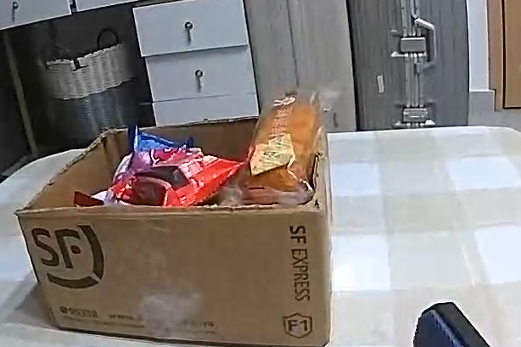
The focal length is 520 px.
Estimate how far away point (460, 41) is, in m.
1.436
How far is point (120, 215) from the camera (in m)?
0.306
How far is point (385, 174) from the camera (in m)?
0.525
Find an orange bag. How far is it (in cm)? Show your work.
Pixel: (283, 148)
Edge pixels: (250, 144), (316, 154)
Apparent size = √((316 − 250)² + (154 − 144)²) = 67 px
Physical size ≈ 4.4 cm
Depth = focal length × physical size ÷ apparent size = 520 × 4.4 ÷ 67 = 34.1 cm
